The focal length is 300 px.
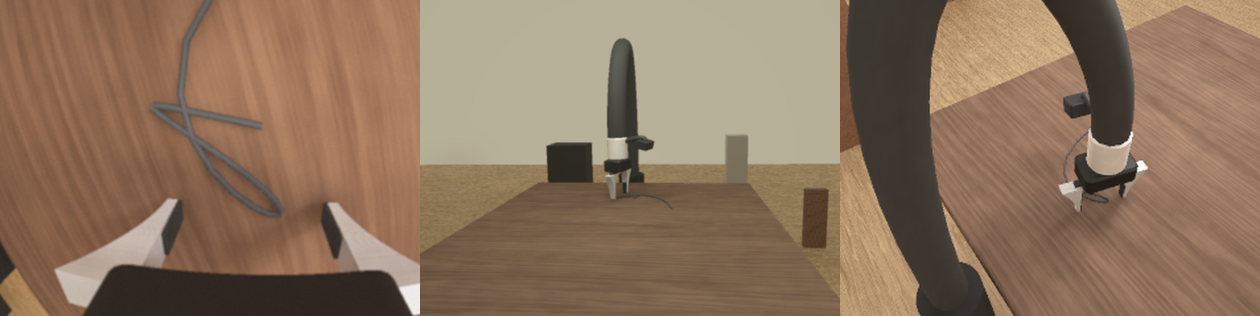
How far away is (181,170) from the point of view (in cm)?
15.4

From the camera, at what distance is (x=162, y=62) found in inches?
5.41

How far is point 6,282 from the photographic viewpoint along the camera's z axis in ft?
3.88

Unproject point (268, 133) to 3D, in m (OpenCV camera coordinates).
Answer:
(0.028, -0.012, 0.141)

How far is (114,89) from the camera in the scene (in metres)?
0.14

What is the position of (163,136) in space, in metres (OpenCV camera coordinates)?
(-0.023, -0.011, 0.150)

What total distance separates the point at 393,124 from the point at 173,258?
148 millimetres

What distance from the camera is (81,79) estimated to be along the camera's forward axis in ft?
0.48

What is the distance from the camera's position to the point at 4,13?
140 millimetres

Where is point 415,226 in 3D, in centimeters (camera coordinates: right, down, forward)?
(12.4, 4.6, 14.8)

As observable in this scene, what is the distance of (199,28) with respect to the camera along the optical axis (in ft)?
0.43

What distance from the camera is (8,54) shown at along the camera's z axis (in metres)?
0.15

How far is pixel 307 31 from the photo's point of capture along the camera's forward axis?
4.84 inches
